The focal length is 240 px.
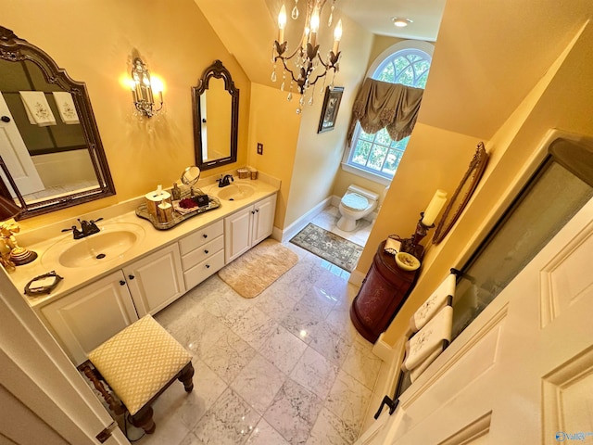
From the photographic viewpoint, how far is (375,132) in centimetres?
325

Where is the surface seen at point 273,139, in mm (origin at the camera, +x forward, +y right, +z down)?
(2633, -247, -902)

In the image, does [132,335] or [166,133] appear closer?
[132,335]

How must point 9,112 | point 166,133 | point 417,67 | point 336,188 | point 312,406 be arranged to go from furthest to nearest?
point 336,188 → point 417,67 → point 166,133 → point 312,406 → point 9,112

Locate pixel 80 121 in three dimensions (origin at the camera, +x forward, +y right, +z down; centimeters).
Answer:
(154, -137, -64)

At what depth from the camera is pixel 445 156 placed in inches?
70.0

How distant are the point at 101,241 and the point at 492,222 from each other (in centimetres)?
252

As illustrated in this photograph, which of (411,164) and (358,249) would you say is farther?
(358,249)

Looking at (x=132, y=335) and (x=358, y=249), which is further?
(x=358, y=249)

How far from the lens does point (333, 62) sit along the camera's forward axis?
3.88ft

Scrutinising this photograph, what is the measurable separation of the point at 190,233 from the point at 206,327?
0.83 metres

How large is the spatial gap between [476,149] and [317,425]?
2.10m

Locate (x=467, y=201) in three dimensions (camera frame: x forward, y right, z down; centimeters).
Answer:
(148, 105, -13)

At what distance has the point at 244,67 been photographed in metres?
2.33

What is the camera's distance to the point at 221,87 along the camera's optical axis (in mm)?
2281

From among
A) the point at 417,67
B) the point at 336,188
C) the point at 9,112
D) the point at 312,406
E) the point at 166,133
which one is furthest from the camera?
the point at 336,188

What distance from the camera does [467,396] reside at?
0.54 metres

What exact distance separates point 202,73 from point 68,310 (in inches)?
77.8

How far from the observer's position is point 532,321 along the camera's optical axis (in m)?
0.47

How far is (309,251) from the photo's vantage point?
311 cm

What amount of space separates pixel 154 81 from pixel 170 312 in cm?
189

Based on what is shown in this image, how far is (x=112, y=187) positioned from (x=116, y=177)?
0.08 meters

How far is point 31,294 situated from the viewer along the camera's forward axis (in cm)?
129
